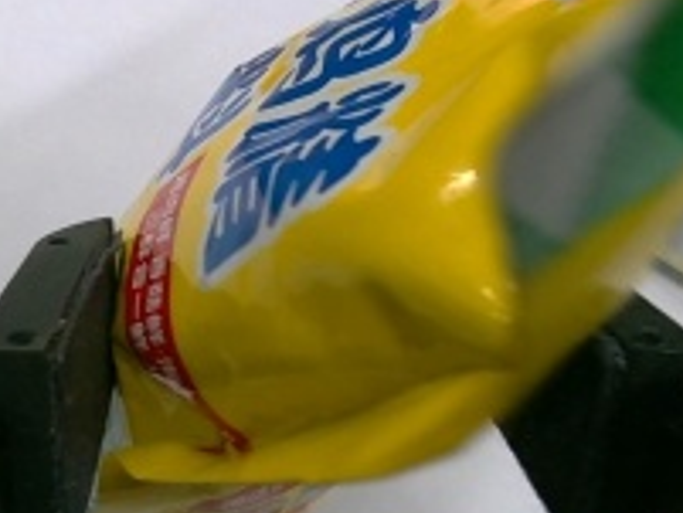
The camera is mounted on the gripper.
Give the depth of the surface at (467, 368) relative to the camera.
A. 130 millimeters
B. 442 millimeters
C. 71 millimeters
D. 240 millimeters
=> C.
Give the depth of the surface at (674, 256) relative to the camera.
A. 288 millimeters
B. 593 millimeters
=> A.
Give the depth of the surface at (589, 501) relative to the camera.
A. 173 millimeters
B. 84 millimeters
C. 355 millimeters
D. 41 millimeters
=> B.
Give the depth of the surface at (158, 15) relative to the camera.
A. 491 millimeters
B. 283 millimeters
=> B.
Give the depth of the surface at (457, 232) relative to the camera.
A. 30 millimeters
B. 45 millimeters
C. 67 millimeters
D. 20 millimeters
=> C.
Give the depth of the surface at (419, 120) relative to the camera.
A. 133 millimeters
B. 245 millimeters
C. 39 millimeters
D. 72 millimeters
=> D.
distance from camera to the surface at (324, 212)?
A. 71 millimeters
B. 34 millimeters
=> A.
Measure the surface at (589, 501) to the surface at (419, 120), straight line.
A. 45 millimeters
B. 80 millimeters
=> A.
